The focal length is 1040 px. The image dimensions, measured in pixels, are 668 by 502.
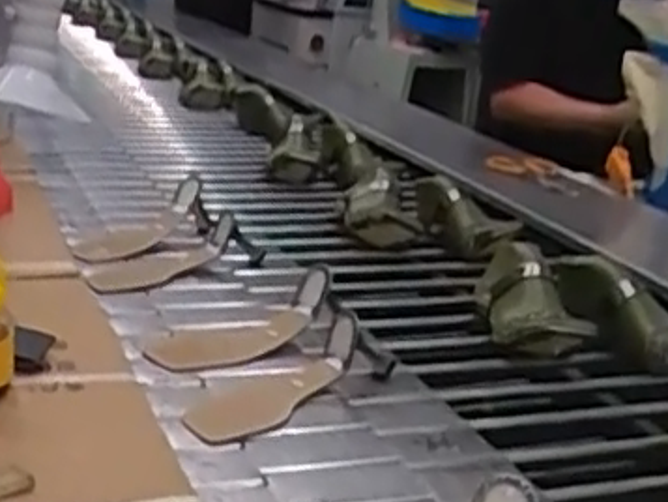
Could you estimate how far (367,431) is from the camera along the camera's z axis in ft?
3.08

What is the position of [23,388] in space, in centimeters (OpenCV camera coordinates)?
(-26.1, 11.5, 86.3)

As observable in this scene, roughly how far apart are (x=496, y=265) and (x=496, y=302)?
212mm

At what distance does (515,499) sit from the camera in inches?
27.84

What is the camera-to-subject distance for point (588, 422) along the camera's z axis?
3.383 feet

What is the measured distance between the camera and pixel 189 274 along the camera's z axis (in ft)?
4.17

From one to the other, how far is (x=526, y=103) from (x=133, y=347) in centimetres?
125.8

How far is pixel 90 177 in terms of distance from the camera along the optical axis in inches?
68.75

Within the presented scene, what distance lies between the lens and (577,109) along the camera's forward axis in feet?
6.75

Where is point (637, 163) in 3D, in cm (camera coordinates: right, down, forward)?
(54.3, -15.6, 190.7)

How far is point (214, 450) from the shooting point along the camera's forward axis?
880 mm

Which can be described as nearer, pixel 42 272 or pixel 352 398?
pixel 352 398

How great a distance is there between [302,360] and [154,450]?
0.988 ft

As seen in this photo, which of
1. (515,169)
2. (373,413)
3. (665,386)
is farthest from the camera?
(515,169)

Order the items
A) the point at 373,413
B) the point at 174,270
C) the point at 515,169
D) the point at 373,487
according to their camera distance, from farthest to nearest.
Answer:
the point at 515,169, the point at 174,270, the point at 373,413, the point at 373,487

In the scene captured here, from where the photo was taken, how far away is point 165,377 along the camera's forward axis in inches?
40.17

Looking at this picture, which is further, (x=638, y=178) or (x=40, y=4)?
(x=638, y=178)

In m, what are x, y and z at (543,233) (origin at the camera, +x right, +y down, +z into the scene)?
(0.291, -0.024, 1.470)

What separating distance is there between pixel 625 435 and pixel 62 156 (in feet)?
3.57

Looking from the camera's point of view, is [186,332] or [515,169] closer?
[186,332]

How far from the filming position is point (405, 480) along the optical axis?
867 mm

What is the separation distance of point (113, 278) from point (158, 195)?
403 millimetres

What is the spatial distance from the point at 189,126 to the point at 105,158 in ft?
1.62
